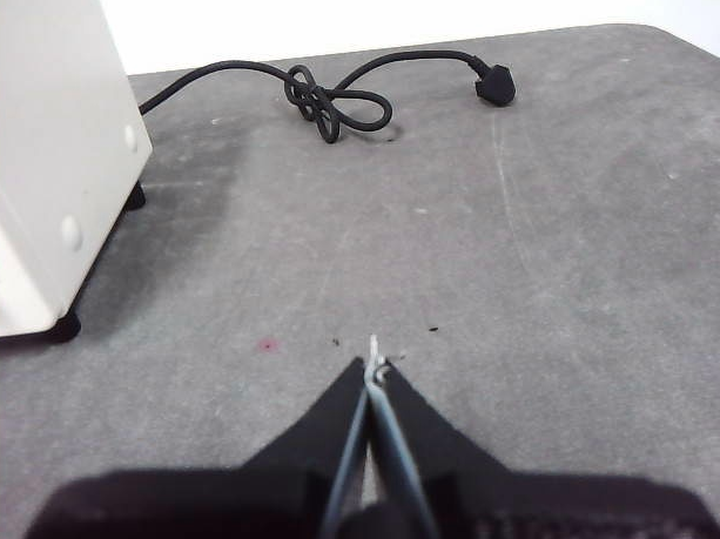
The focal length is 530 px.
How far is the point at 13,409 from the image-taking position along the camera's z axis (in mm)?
266

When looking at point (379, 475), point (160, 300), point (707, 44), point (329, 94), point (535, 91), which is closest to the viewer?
point (379, 475)

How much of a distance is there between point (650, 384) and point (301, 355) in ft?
0.551

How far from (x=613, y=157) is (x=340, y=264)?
0.781ft

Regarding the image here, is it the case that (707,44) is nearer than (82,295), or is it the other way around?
(82,295)

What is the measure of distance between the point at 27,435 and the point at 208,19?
572mm

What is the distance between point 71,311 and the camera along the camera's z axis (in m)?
0.303

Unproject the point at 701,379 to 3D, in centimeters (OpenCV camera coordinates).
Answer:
(15.7, 5.1, 24.2)

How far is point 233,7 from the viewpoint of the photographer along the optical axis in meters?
0.662

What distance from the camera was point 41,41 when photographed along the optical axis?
27.3 centimetres

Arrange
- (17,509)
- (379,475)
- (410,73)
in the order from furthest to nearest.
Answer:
1. (410,73)
2. (17,509)
3. (379,475)

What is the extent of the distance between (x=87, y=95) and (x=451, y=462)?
325 millimetres

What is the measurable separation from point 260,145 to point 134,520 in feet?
1.522

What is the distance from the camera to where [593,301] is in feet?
0.945

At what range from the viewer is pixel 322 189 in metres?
0.413

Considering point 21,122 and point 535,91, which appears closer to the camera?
point 21,122

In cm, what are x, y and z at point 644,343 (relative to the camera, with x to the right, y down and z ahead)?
(14.1, 3.7, 26.1)

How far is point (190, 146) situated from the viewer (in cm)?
49.9

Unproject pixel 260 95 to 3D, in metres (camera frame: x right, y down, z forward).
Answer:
(-0.111, -0.194, 0.592)

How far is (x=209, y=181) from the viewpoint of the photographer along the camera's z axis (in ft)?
1.442

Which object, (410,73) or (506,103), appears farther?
(410,73)

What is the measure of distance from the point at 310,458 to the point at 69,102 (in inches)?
11.49

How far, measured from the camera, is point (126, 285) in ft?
1.105
